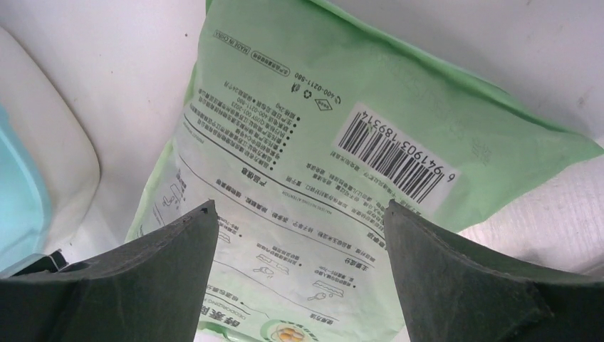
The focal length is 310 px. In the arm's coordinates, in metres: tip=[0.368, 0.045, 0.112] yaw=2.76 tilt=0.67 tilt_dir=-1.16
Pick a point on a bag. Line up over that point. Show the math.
Bag: at (336, 124)
Spot straight below the gripper: (344, 165)
Offset right in the image ≈ -0.008 m
Offset up in the image ≈ 0.025 m
Image right, in the arm's axes = (cos(yaw), sin(yaw)) = (cos(2.76), sin(2.76)) = (-0.928, 0.372)
Image up, in the arm's axes = (-sin(yaw), cos(yaw)) = (-0.372, -0.928)
Move = offset right × image right + offset up × image up = -0.008 × (-0.928, 0.372) + 0.025 × (-0.372, -0.928) = (-0.002, -0.026) m
Target = tip + move = (0.368, 0.045) + (-0.002, -0.026) = (0.366, 0.019) m
Distance to move = √((-0.002)² + (-0.026)²) = 0.026 m
Lined up to begin with (within 0.02 m)? 0.026 ≥ 0.02, so no
